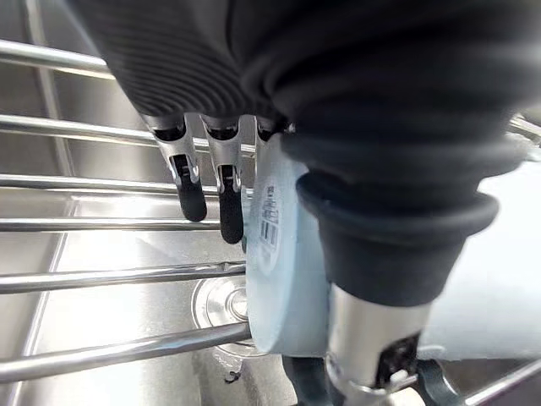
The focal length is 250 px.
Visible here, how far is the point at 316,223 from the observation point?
0.07 metres

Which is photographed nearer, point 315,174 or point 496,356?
point 315,174

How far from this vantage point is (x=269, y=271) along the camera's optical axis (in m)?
0.09

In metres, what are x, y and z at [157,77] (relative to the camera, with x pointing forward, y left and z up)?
(0.074, 0.034, 0.038)

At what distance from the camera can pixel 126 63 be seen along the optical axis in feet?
0.23

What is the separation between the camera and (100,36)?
0.202 feet

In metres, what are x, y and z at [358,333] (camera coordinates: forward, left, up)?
(0.069, -0.022, -0.033)

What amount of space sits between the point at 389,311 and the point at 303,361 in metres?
0.04

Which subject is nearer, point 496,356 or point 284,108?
point 284,108

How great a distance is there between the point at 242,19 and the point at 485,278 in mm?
97

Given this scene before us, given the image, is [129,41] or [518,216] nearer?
[129,41]

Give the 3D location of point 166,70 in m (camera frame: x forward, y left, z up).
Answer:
(0.071, 0.031, 0.038)

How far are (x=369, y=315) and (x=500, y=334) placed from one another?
0.05m

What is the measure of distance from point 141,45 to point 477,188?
0.283 ft

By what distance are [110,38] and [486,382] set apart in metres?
0.18

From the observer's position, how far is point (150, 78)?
0.244 ft

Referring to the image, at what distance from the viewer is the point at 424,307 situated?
0.07 m

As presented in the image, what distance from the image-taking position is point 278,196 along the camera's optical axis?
0.268 feet

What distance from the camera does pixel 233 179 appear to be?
0.14 m

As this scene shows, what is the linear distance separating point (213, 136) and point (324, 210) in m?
0.10

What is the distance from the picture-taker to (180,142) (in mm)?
124
